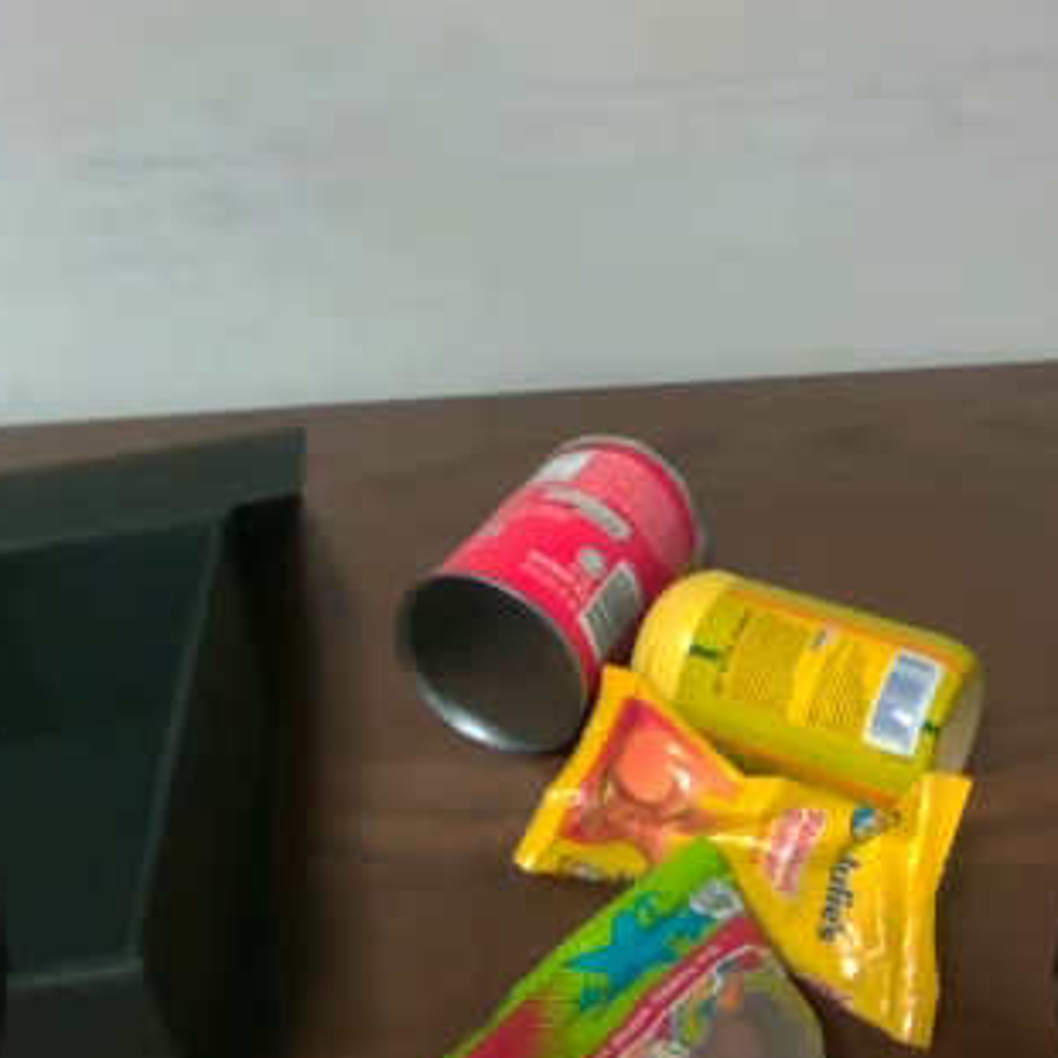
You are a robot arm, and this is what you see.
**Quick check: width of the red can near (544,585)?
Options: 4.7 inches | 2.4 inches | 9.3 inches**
2.4 inches

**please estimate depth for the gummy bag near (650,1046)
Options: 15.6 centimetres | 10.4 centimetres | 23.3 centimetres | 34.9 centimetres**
23.3 centimetres

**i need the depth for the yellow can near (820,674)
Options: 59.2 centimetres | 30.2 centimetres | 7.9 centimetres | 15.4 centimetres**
30.2 centimetres

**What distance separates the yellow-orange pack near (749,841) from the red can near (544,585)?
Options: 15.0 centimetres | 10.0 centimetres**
10.0 centimetres

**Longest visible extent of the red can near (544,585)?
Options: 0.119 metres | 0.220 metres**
0.119 metres

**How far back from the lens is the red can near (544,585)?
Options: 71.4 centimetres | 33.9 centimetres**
33.9 centimetres

